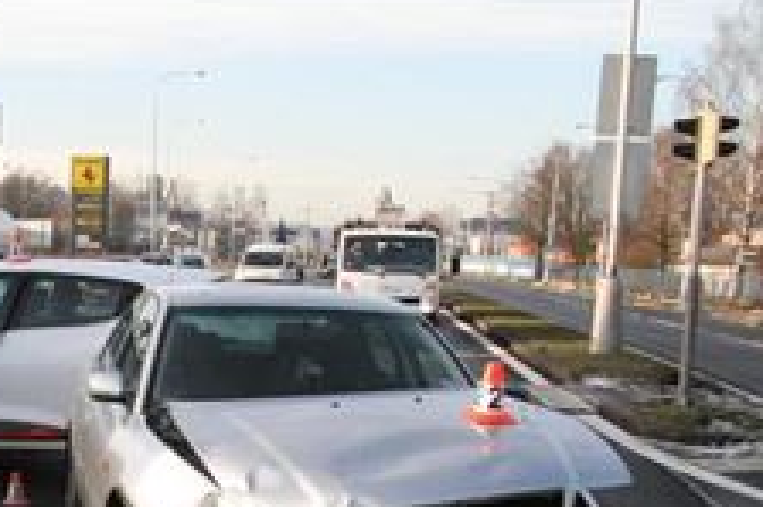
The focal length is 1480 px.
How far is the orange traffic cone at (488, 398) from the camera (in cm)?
578.3
